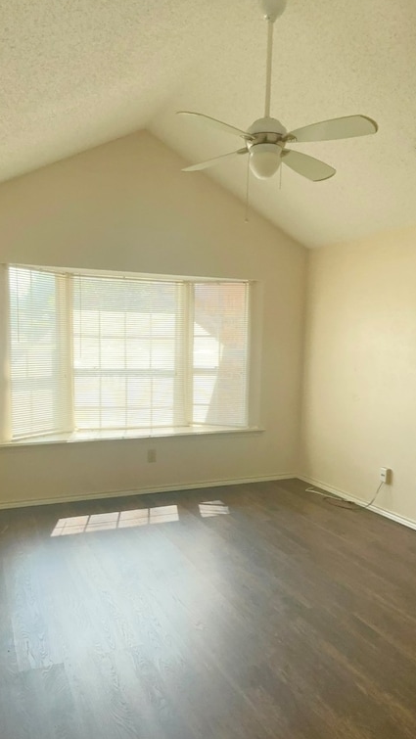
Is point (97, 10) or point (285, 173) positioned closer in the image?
point (97, 10)

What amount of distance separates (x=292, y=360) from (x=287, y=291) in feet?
2.33

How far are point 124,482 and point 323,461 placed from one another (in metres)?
1.97

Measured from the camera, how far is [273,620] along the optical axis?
8.09 ft

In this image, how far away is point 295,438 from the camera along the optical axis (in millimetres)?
5209

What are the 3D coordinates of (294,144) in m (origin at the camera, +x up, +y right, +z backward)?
(1.59, 0.60, -3.66)

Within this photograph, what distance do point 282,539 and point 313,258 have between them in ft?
9.42

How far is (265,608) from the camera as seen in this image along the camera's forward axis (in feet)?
8.45

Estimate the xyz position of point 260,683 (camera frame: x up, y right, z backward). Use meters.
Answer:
(-1.33, 0.22, -1.98)

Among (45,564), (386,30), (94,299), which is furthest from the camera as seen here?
(94,299)

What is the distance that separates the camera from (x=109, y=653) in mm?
2140

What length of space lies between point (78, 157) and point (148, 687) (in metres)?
3.85

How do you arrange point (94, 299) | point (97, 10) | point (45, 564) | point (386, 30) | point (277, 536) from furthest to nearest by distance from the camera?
point (94, 299)
point (277, 536)
point (45, 564)
point (386, 30)
point (97, 10)

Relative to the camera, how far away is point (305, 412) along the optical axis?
5.11 metres

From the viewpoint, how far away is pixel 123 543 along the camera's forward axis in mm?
3369

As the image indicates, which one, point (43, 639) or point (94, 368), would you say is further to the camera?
point (94, 368)

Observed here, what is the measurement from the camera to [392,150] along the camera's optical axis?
324 cm

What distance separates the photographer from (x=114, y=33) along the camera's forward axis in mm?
2254

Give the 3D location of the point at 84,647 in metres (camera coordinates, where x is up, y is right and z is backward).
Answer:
(-1.32, -0.58, -2.18)

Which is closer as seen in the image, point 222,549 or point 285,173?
point 222,549

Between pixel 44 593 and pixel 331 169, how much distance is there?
2.71 metres

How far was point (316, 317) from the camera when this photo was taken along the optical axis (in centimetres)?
501

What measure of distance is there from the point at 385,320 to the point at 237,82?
7.03 feet
